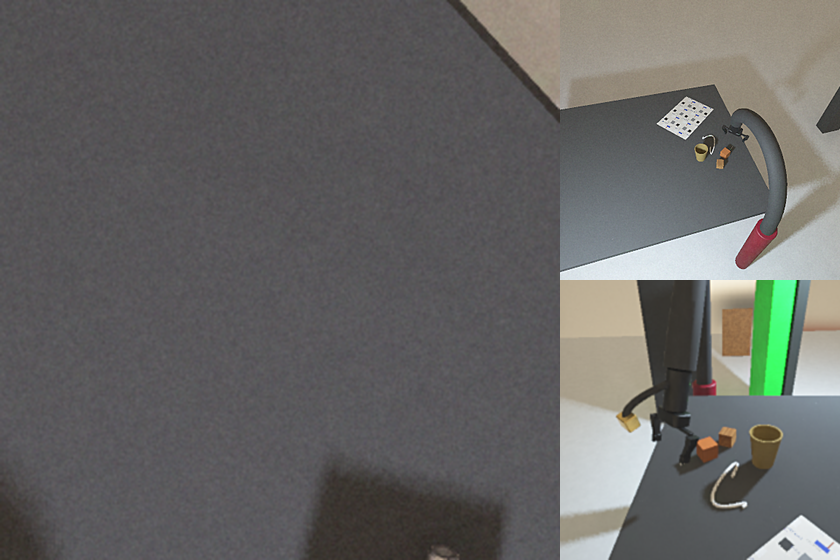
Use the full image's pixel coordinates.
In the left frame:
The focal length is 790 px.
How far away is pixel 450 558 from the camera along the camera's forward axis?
0.528 ft

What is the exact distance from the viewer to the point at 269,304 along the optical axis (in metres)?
0.16

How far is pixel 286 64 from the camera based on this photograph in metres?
0.15

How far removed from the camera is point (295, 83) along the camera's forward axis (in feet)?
0.48

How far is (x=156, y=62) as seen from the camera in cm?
15.0

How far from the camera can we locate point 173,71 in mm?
150

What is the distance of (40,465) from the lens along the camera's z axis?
173 mm

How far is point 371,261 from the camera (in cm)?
15.4
